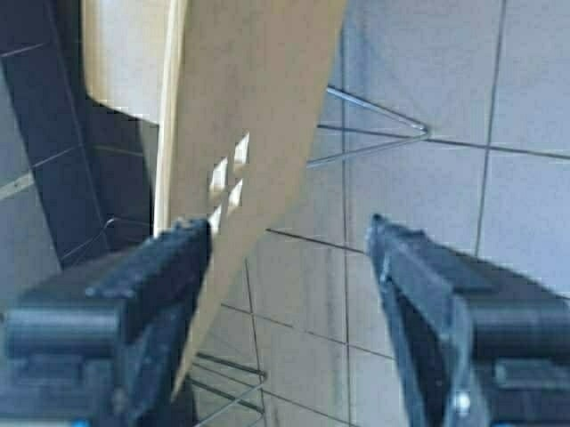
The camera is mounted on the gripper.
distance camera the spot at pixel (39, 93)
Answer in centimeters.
138.7 centimeters.

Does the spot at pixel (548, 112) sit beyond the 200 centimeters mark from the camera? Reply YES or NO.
NO.

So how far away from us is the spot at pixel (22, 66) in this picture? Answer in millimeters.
1330 millimeters.

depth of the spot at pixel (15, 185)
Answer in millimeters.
1402 millimeters.

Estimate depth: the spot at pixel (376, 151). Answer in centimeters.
122.2 centimeters.

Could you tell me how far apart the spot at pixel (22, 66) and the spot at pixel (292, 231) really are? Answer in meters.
0.745 meters.

